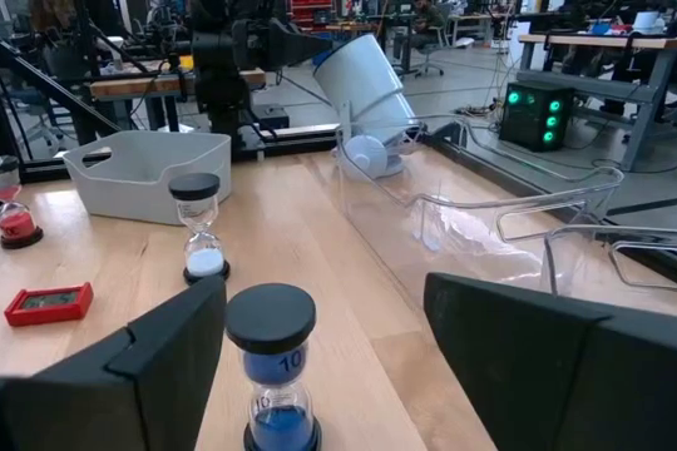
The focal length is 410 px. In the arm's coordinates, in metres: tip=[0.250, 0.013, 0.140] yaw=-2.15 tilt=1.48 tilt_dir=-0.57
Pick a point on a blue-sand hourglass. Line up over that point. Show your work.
Blue-sand hourglass: at (272, 363)
Going straight down, the gripper lands: below the picture
Error right in the picture ≈ -0.025 m
Error up in the picture ≈ 0.053 m
Picture right, in the arm's axes = (cos(yaw), sin(yaw)) = (cos(-2.15), sin(-2.15)) = (-0.547, -0.837)
Picture up, in the arm's axes = (-sin(yaw), cos(yaw)) = (0.837, -0.547)
Move = error right × picture right + error up × picture up = -0.025 × (-0.547, -0.837) + 0.053 × (0.837, -0.547) = (0.058, -0.008) m
New position = tip + move = (0.250, 0.013) + (0.058, -0.008) = (0.308, 0.005) m
Length of the move = √(0.058² + (-0.008)²) = 0.059 m
Already lined up (within 0.02 m)? 0.059 ≥ 0.02, so no
